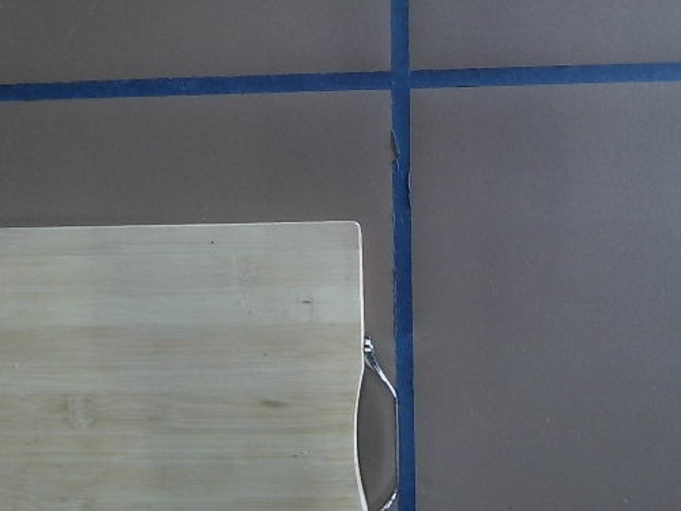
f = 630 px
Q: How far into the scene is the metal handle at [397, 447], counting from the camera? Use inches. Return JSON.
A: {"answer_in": 13.8}
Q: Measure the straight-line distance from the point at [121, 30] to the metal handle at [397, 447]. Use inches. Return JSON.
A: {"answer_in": 11.1}
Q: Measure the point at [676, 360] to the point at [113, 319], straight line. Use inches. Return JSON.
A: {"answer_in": 12.2}
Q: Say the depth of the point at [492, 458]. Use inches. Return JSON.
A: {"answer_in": 13.7}
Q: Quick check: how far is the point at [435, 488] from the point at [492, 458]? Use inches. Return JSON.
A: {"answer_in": 1.4}
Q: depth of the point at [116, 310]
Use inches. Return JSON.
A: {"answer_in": 13.8}
